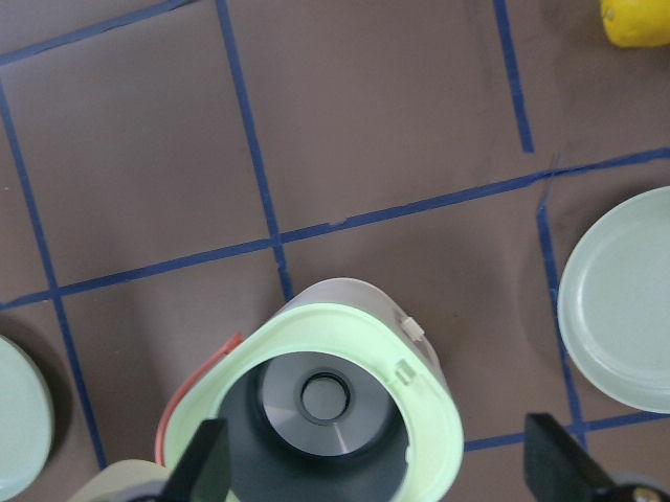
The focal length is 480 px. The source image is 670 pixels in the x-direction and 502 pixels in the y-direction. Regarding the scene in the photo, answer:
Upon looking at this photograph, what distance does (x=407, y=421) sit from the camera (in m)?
0.286

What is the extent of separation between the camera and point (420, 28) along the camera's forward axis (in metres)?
0.431

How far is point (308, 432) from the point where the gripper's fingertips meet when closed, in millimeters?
282

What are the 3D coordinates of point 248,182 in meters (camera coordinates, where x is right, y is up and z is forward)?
(-0.089, 0.063, 0.463)

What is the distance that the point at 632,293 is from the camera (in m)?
0.431

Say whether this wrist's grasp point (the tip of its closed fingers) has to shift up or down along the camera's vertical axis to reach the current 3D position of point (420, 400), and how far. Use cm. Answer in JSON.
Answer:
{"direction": "down", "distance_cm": 3.2}

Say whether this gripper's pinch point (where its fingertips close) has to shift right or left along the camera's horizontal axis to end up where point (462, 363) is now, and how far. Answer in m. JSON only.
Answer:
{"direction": "right", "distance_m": 0.105}

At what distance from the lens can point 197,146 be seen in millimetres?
464

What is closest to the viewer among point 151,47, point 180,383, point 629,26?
point 629,26

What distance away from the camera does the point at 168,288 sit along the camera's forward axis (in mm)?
486

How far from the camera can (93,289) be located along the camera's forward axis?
494mm

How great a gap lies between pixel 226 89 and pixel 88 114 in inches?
5.56

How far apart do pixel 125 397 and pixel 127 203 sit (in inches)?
8.04

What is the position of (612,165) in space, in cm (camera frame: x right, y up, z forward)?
(24.0, 7.3, 42.7)

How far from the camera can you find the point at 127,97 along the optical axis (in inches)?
18.29

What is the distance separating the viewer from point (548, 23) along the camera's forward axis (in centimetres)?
41.9

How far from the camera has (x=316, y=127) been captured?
45.1 cm

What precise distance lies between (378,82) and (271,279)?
21.1cm

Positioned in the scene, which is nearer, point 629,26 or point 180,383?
point 629,26

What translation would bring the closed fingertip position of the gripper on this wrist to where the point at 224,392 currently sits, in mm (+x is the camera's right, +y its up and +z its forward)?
(-91, -39, 172)

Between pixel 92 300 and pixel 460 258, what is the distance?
37.1 centimetres

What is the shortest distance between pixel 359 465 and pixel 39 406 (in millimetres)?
351

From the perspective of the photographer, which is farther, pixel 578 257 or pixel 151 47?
pixel 151 47

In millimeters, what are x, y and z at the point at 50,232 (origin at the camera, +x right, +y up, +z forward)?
(-296, 15, 491)

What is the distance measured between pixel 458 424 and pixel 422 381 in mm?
35

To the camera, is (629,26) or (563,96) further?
(563,96)

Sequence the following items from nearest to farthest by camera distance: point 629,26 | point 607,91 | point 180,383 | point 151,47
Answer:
point 629,26 → point 607,91 → point 151,47 → point 180,383
